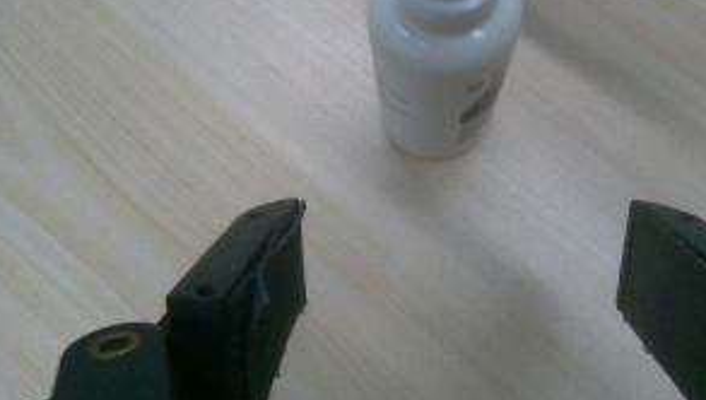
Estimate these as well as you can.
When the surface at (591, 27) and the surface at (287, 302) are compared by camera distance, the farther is the surface at (591, 27).
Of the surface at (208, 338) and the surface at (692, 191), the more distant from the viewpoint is the surface at (692, 191).
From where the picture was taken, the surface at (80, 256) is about 14.8 centimeters away.
